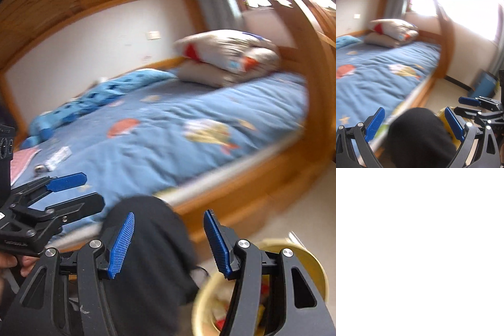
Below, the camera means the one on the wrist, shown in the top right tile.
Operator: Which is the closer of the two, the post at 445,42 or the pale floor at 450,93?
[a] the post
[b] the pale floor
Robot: [a] the post
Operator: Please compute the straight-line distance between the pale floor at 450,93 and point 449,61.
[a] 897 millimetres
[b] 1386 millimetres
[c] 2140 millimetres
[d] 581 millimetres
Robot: [d] 581 millimetres
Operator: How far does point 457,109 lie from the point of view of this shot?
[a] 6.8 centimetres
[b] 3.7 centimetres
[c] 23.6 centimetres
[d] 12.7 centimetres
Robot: [d] 12.7 centimetres
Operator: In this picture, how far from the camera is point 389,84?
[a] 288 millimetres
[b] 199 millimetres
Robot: [a] 288 millimetres
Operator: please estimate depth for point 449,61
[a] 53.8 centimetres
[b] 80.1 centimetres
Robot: [a] 53.8 centimetres
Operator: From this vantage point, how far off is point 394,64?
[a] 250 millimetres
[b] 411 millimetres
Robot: [b] 411 millimetres
